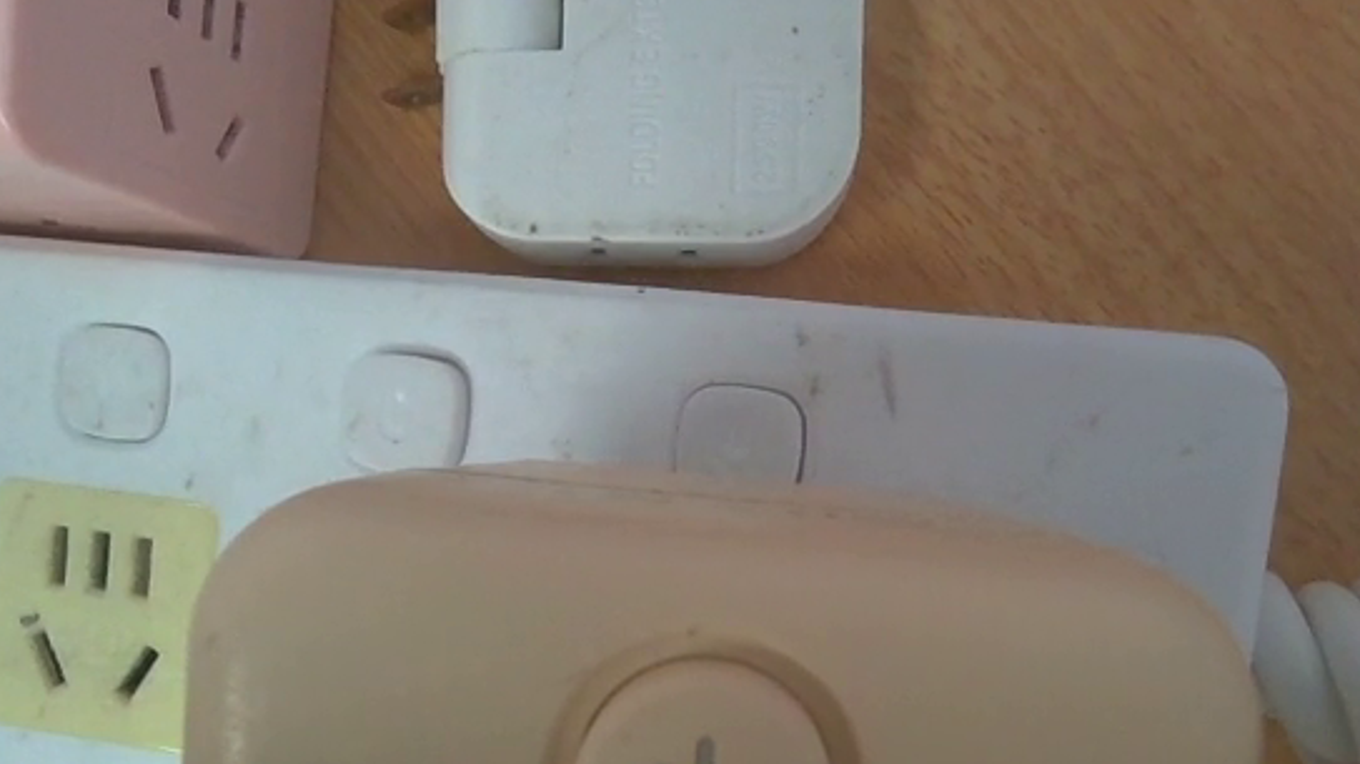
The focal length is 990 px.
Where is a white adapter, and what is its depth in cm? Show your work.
Position in the image: (649, 88)
Edge pixels: (442, 95), (862, 95)
Size in pixels = 862 - 442 = 420 px
Actual size ≈ 5.6 cm
Depth = focal length × actual size / size in pixels = 990 × 5.6 / 420 = 13.2 cm
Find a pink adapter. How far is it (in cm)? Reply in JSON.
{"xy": [98, 76], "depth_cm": 10.9}
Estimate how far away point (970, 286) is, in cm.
13.9
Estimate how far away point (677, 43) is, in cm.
12.7
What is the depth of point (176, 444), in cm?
12.7
